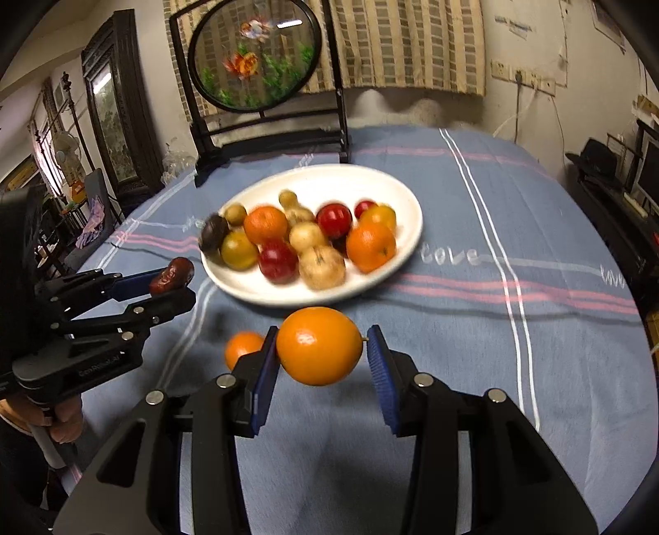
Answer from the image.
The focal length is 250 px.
- The smooth round orange at pixel column 319, row 342 needs to end up where the white oval plate at pixel column 316, row 184 is; how far left/right, up/down and forward/back should it go by the camera's axes?
A. left 11 mm; down 155 mm; forward 272 mm B. left 11 mm; up 155 mm; forward 272 mm
- B.
- Is the smooth round orange at pixel column 319, row 342 too big across to fit between gripper fingers set to 75 mm?
A. No B. Yes
- A.
- To bring the smooth orange citrus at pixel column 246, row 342 over to the white oval plate at pixel column 316, row 184, does the robot need to move it down or up in the image?
A. down B. up
- B.
- which direction in depth does the white oval plate at pixel column 316, row 184 travel to get to the smooth orange citrus: farther from the camera or closer to it?
A. farther B. closer
- B.
